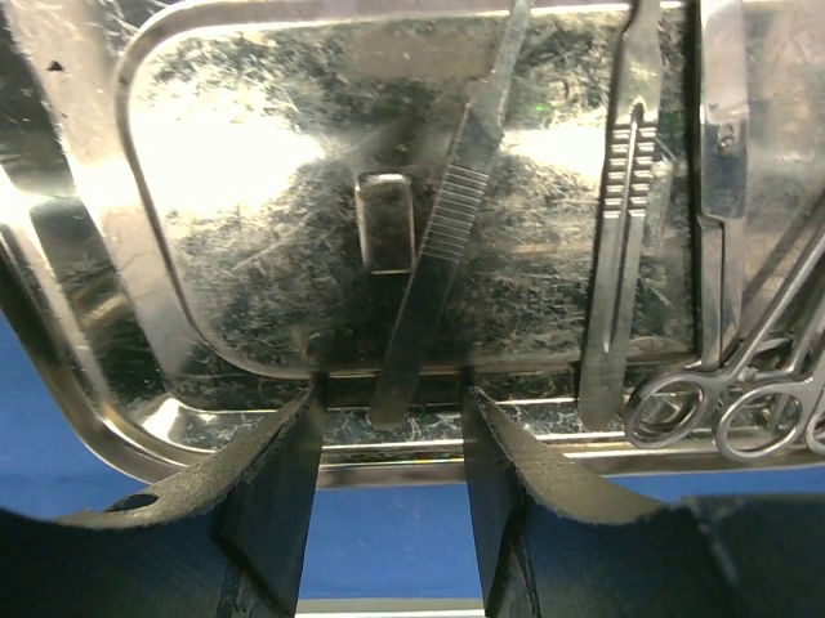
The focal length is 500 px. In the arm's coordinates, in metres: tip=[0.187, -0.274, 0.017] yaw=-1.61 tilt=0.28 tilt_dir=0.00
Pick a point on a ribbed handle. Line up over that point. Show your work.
Ribbed handle: pixel (446, 219)
Going straight down, the gripper lands at: (393, 395)
Error right in the image ≈ 0.014 m
Error up in the image ≈ 0.057 m
Image right, in the arm's axes = (cos(yaw), sin(yaw)) = (cos(-1.61), sin(-1.61)) = (-0.039, -0.999)
Image up, in the arm's axes = (-sin(yaw), cos(yaw)) = (0.999, -0.039)
Move = error right × image right + error up × image up = 0.014 × (-0.039, -0.999) + 0.057 × (0.999, -0.039) = (0.056, -0.016) m
New position = tip + move = (0.187, -0.274) + (0.056, -0.016) = (0.243, -0.290) m
Length of the move = √(0.056² + (-0.016)²) = 0.058 m
Already lined up (within 0.02 m)? 0.058 ≥ 0.02, so no
